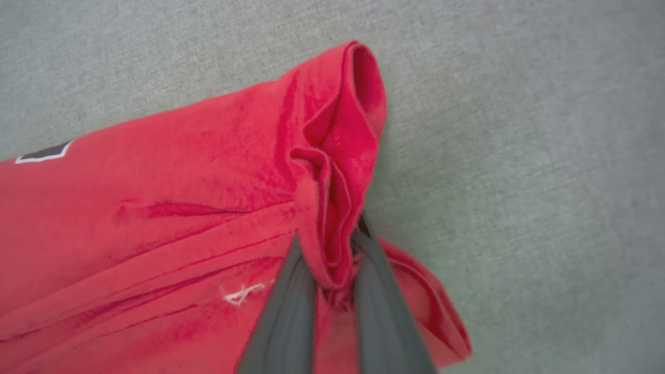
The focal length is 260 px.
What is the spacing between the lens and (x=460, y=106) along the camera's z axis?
10.8 cm

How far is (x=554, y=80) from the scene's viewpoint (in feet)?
0.345

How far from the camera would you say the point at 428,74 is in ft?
0.363

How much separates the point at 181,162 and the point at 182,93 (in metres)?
0.037

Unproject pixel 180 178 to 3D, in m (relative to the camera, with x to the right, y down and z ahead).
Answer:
(-0.066, -0.003, 0.111)

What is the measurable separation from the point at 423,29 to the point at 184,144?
0.119 metres

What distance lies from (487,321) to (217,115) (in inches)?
5.74

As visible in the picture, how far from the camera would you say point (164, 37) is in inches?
5.02

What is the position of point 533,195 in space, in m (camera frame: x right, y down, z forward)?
(0.084, 0.004, 0.104)

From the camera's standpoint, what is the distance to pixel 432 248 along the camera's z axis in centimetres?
10.7

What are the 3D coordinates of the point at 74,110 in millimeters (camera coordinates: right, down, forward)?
(-138, -40, 130)

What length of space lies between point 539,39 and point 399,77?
0.211 feet

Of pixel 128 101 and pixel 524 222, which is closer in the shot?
pixel 524 222

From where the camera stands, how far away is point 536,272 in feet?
0.336

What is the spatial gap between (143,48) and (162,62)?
0.052ft

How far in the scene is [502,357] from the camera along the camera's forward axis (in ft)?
0.335

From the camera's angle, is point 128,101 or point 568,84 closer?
point 568,84

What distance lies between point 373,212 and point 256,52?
93 mm

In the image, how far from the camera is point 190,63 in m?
0.123

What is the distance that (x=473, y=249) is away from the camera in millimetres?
105
